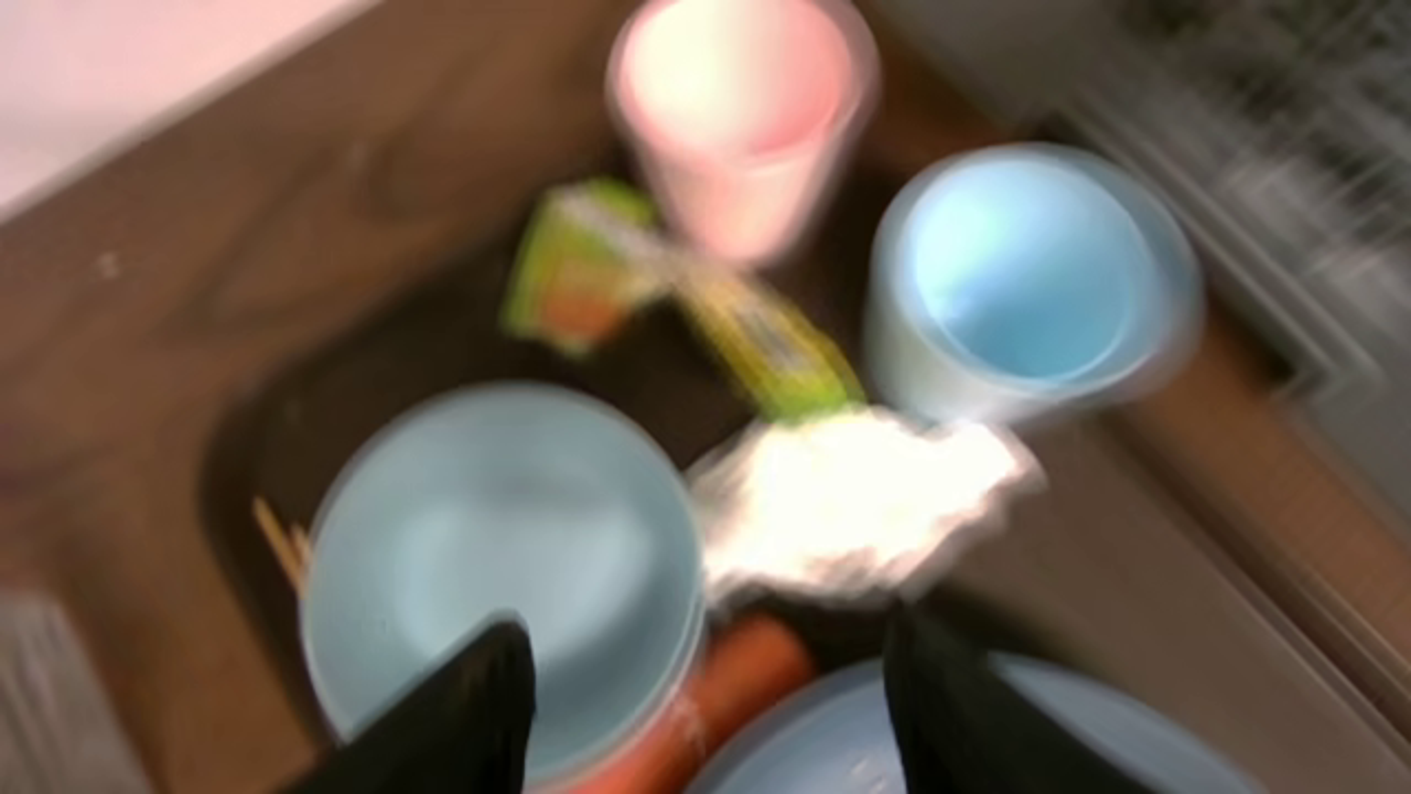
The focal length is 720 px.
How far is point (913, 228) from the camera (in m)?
0.208
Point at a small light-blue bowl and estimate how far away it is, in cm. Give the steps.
Position in the image: (508, 508)
Edges: (316, 530), (701, 625)
Span in pixels = sqrt((701 - 316)^2 + (625 - 530)^2) = 397 px
True span ≈ 12.8 cm
Distance from the camera = focal length * true span / span in pixels = 720 * 12.8 / 397 = 23.2 cm
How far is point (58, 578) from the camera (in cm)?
26.6
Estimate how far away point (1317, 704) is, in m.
0.241
